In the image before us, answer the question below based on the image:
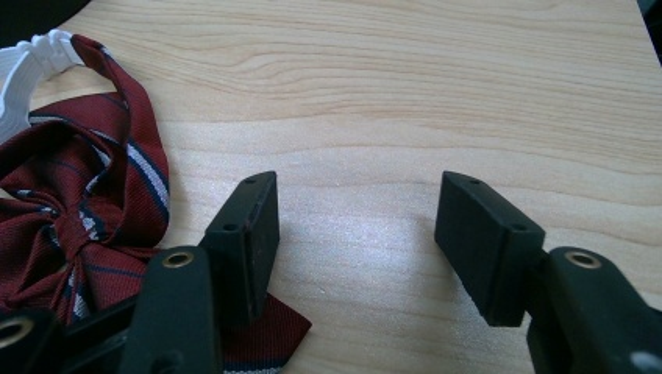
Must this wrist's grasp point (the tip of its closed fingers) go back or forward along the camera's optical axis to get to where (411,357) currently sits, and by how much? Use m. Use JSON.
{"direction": "back", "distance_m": 0.018}

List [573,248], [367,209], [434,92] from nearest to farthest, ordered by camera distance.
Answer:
1. [573,248]
2. [367,209]
3. [434,92]

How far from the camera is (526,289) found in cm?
6.8

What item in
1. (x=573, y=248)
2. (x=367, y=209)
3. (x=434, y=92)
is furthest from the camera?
(x=434, y=92)

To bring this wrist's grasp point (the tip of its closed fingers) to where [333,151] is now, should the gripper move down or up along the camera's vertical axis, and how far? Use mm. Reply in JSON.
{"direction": "up", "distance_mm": 20}

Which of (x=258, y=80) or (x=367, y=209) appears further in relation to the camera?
(x=258, y=80)

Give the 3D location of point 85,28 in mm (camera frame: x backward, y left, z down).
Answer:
(-162, 118, -76)

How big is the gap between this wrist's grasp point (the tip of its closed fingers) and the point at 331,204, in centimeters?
0.9

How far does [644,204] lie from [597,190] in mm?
15

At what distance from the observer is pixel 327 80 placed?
0.145 metres

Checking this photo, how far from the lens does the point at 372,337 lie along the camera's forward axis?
9.7cm

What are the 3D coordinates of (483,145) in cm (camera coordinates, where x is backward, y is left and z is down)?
(-12.9, -5.8, -1.6)

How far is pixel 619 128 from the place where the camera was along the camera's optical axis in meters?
0.133

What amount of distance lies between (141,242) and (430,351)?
8.6 centimetres

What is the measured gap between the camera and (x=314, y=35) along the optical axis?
0.160 m

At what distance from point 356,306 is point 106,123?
9.7cm

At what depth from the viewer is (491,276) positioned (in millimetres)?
70

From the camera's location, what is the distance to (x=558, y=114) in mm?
137

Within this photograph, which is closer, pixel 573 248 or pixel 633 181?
pixel 573 248

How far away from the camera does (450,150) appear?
0.128 m

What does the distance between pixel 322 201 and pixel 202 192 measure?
0.042 metres

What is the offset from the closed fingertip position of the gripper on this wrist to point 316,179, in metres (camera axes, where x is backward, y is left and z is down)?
(-0.009, 0.014, -0.009)

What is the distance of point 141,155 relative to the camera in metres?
0.099

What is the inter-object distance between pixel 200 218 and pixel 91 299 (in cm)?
3.9

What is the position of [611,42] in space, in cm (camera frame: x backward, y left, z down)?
(-15.8, -13.2, -6.8)

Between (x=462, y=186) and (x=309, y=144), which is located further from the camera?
(x=309, y=144)

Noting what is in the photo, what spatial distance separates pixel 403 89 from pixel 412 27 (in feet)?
0.139
